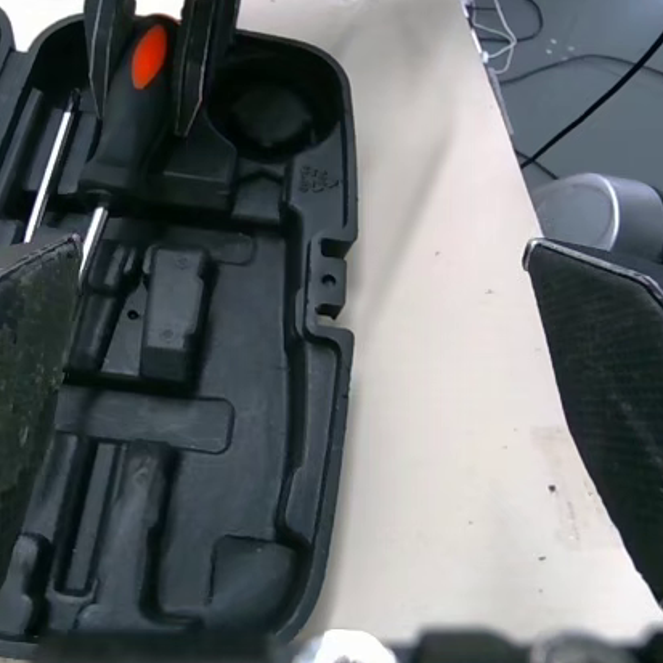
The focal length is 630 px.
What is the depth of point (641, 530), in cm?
7.1
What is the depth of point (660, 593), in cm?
6.7
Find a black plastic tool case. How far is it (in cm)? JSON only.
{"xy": [182, 512], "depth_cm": 20.5}
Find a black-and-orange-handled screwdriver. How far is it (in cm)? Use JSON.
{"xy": [138, 101], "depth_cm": 24.1}
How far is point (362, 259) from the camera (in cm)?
27.6
